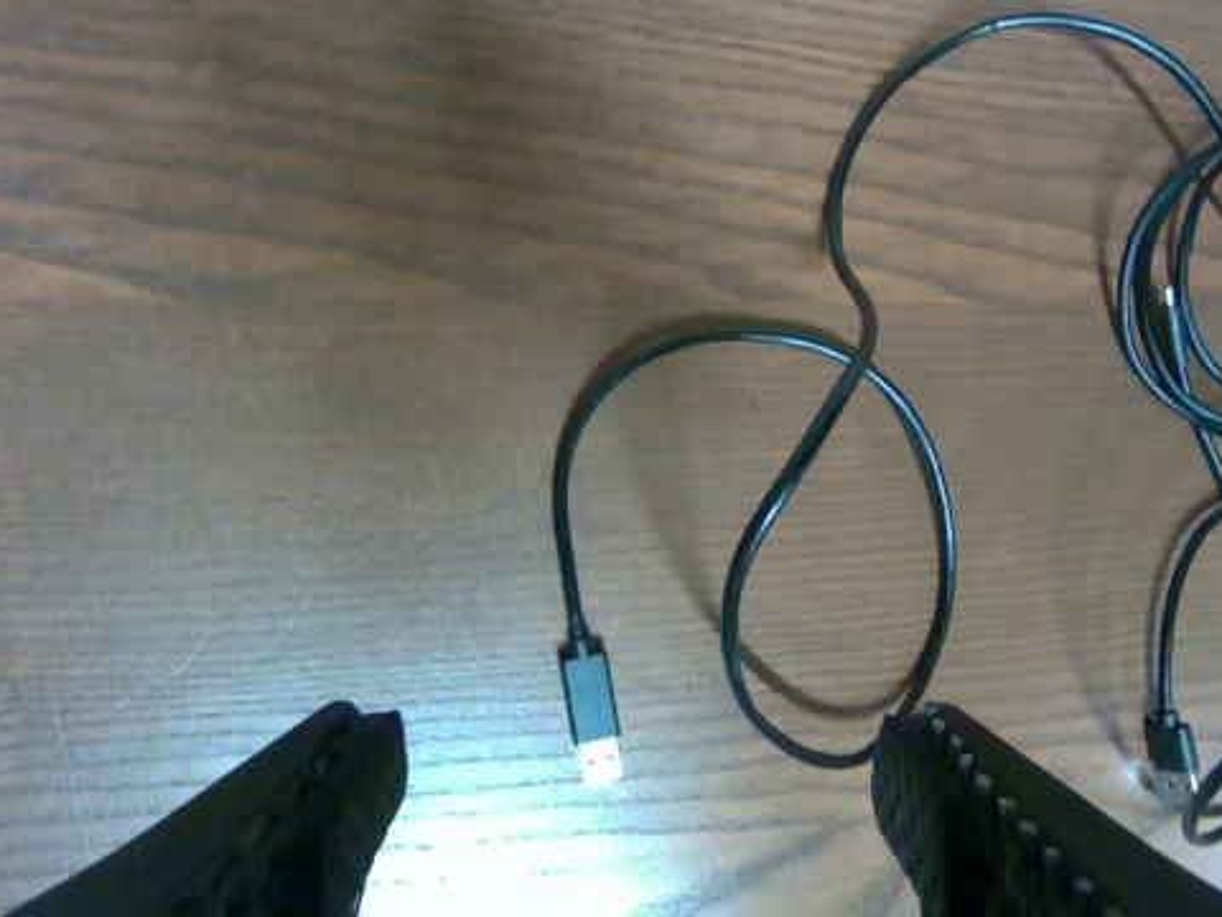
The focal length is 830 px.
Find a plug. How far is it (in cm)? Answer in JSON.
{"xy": [584, 666], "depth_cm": 25.5}
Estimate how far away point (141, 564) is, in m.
0.227
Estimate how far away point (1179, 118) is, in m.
0.344
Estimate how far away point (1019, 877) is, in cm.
7.1
